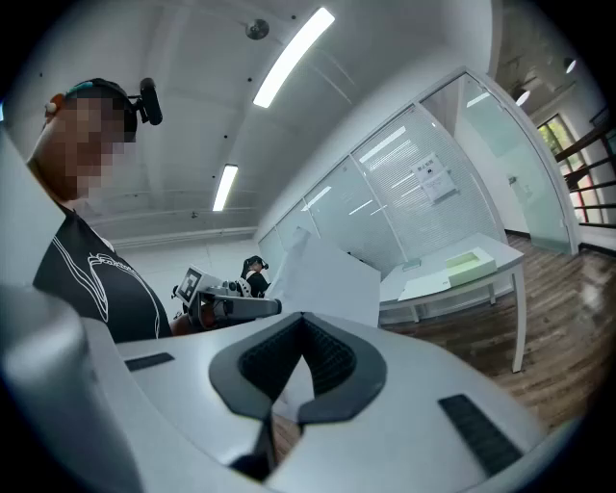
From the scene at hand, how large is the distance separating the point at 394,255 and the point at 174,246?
4.95 metres

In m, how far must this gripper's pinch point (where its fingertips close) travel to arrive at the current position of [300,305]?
0.12

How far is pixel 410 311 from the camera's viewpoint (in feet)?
5.29

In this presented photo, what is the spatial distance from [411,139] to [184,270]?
519.4cm

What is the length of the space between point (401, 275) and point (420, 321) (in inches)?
38.77

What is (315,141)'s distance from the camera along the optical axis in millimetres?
2367

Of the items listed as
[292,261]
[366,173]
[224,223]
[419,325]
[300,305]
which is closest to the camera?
[300,305]

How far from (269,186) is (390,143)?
288.6 centimetres

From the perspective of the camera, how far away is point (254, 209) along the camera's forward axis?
4.28 m

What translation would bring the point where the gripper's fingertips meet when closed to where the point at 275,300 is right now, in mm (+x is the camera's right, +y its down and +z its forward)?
(-40, 37, 110)

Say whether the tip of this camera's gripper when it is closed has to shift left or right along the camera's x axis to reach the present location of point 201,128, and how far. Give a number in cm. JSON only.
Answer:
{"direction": "left", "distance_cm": 188.6}

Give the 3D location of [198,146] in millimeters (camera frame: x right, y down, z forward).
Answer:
(-2109, -1909, 2155)

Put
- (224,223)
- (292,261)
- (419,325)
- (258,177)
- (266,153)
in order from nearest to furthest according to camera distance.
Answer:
(292,261), (419,325), (266,153), (258,177), (224,223)

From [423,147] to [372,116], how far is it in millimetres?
875

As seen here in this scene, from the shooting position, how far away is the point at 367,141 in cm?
173.1

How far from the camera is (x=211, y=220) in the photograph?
150.19 inches

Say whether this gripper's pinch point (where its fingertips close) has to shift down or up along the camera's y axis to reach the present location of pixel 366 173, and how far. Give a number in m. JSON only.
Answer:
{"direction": "up", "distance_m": 1.041}

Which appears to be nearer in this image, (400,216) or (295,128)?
(400,216)

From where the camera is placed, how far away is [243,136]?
7.498 ft

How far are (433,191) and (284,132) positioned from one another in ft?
9.24

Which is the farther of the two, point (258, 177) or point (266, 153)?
point (258, 177)

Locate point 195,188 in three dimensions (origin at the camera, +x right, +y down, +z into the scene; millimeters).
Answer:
(-2709, -1368, 2950)

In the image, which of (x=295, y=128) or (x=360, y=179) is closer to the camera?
(x=360, y=179)

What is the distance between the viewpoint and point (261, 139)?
98.17 inches

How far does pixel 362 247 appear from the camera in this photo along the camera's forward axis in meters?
2.07

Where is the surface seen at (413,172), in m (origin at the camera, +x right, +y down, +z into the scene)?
(1.279, -0.845, 1.398)

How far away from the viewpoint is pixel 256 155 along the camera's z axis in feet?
9.21
